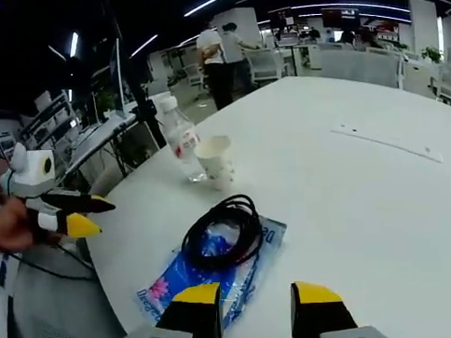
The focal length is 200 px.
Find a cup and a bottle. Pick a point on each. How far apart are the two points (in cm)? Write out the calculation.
Cup: at (211, 150), depth: about 32.9 cm
Bottle: at (179, 129), depth: about 31.5 cm
Offset in the image plane: about 6.9 cm
Depth offset = 32.9 - 31.5 = 1.4 cm
Total distance = sqrt(offset in the image plane^2 + depth offset^2) = sqrt(6.9^2 + 1.4^2) = 7.0 cm
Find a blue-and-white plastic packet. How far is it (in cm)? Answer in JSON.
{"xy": [239, 281], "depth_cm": 21.0}
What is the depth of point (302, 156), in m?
0.378
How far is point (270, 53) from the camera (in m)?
2.407
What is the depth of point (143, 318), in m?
0.201
